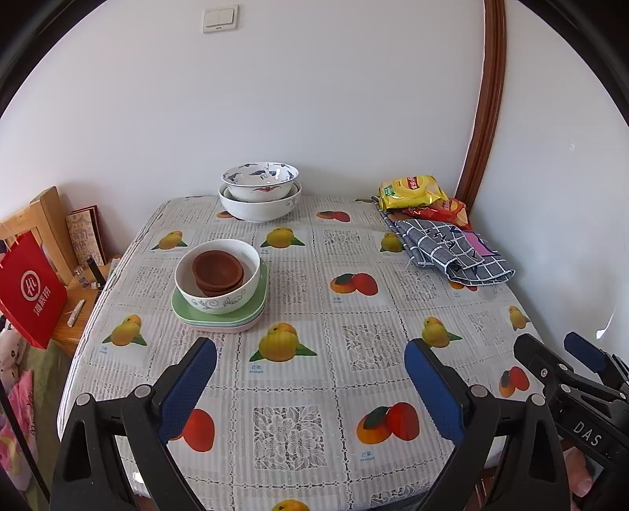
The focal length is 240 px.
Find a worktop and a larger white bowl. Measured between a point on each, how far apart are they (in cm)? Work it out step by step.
Worktop: at (315, 365), depth ≈ 30.0 cm
Larger white bowl: at (259, 206), depth ≈ 47.8 cm
Difference in the image plane ≈ 27.9 cm
Depth difference = 47.8 - 30.0 = 17.8 cm
Total distance = sqrt(difference in the image plane^2 + depth difference^2) = sqrt(27.9^2 + 17.8^2) = 33.1 cm
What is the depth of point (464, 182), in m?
0.682
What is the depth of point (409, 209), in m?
0.616
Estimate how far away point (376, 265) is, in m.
0.462
